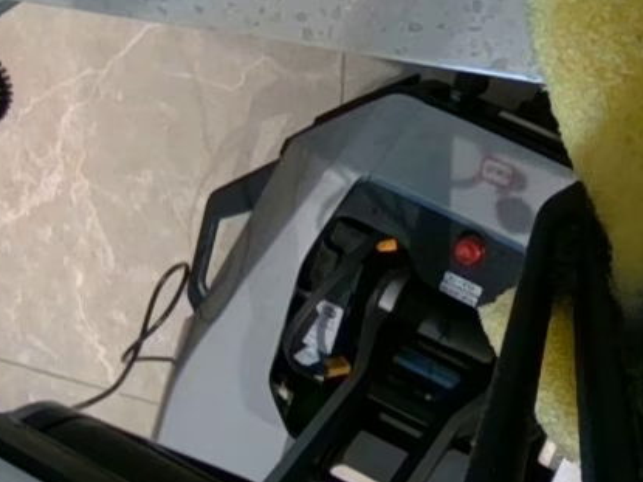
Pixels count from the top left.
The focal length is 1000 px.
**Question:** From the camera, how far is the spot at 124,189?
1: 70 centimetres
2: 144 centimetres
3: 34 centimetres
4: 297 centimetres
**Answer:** 2

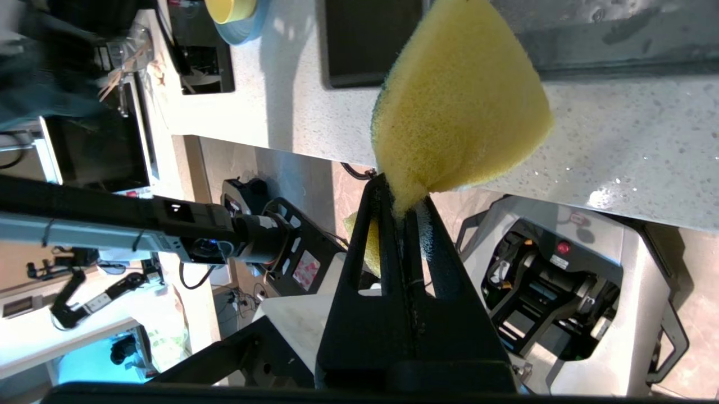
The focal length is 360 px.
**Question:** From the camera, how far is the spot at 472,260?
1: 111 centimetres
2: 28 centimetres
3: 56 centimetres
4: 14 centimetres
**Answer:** 1

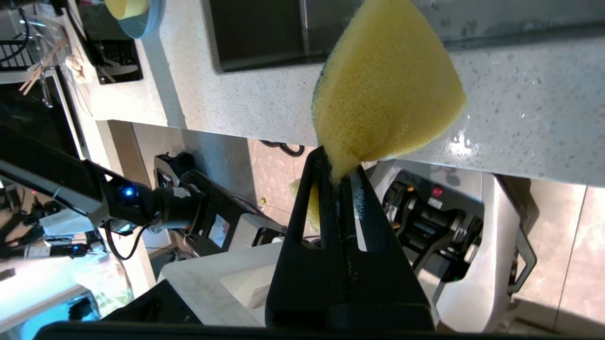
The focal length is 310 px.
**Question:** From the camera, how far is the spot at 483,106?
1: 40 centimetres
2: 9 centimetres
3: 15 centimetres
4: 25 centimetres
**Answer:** 4

